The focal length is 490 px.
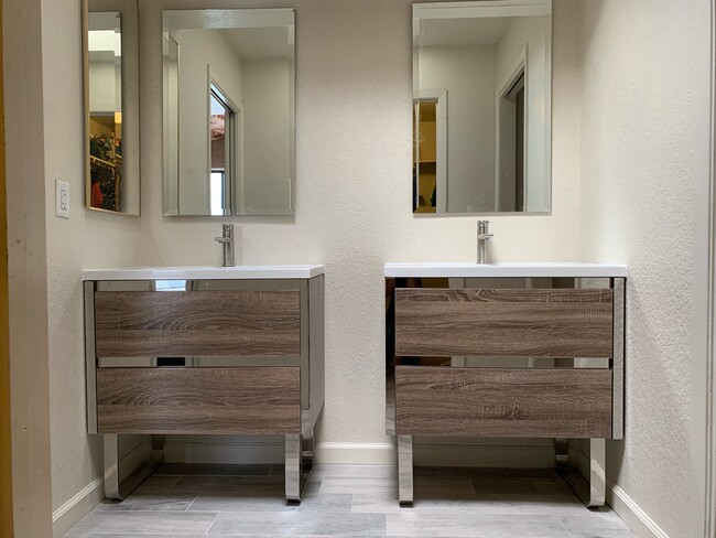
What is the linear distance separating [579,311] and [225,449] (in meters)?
1.54

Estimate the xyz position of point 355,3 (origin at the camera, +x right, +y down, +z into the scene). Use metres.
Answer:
(-0.01, -1.11, 2.06)

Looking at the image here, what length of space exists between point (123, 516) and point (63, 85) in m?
1.46

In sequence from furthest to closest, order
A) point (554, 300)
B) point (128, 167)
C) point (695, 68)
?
point (128, 167) → point (554, 300) → point (695, 68)

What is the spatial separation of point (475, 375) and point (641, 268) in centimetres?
60

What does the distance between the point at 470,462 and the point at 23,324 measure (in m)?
1.94

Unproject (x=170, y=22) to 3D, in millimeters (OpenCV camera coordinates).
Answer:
(-798, -1045, 2088)

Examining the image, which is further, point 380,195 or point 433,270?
point 380,195

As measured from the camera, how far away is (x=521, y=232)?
2064 mm

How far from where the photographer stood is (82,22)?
67.0 inches

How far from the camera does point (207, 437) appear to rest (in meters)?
2.14

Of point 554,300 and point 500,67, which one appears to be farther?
point 500,67

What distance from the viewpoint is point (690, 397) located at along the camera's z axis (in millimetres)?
1253

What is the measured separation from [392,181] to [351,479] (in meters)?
1.23

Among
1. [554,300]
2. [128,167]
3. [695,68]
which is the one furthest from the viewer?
[128,167]

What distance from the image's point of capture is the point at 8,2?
475mm

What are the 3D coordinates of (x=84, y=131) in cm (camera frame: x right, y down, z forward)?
(-95, -48, 171)

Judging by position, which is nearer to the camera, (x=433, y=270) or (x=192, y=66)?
(x=433, y=270)

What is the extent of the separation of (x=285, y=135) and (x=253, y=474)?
4.65 ft

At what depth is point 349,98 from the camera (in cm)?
208

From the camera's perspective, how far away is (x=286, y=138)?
2082mm

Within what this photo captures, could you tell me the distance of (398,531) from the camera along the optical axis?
156 centimetres

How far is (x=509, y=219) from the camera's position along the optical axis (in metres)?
2.06
